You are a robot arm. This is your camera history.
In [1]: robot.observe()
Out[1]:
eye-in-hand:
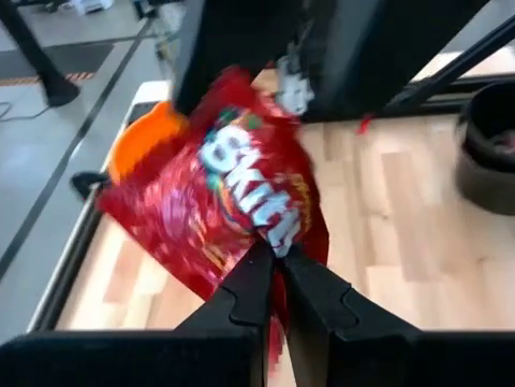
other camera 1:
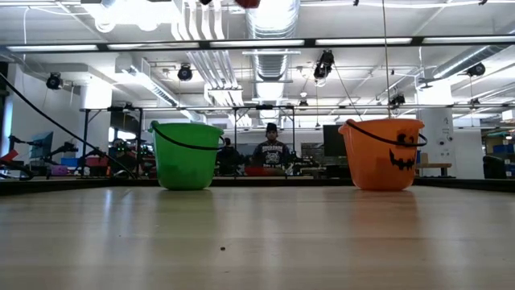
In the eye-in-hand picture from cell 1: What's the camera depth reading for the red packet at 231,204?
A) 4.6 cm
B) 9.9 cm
B

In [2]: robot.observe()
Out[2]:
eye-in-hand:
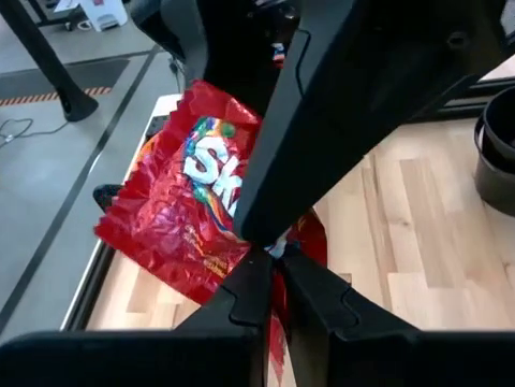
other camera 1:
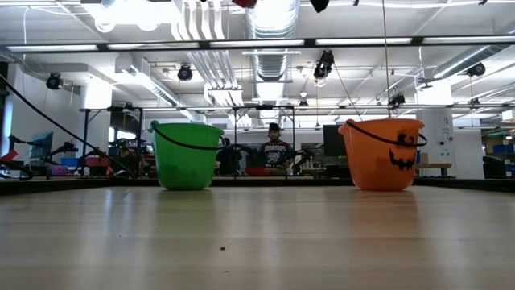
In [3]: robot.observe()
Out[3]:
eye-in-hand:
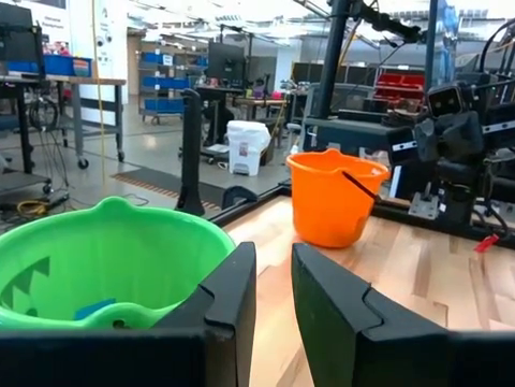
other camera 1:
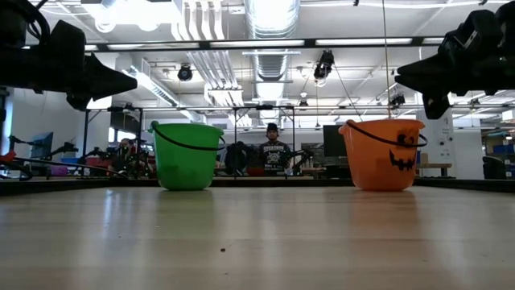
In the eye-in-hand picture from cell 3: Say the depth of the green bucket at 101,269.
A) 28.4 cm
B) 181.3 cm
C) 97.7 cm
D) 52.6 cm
A

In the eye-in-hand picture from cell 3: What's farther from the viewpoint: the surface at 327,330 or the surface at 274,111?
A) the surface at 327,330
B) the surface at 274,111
B

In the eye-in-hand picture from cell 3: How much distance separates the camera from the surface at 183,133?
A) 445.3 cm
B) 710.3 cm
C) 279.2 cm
C

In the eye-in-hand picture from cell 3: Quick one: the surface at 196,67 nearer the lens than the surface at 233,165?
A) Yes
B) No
B

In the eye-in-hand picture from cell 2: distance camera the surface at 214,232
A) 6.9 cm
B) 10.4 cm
B

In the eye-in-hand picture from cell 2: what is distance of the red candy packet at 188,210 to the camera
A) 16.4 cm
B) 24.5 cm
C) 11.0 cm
C

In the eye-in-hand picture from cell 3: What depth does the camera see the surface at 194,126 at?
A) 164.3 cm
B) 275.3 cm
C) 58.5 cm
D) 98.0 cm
B

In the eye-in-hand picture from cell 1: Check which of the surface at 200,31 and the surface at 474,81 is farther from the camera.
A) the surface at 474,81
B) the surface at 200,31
A

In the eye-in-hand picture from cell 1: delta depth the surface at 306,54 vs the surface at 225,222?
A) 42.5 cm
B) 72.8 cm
A

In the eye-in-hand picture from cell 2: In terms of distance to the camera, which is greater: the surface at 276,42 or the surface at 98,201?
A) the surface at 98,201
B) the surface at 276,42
A

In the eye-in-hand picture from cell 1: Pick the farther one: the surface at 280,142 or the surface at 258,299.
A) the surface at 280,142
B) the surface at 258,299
A

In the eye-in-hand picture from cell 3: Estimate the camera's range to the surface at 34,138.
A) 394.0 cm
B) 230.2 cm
A

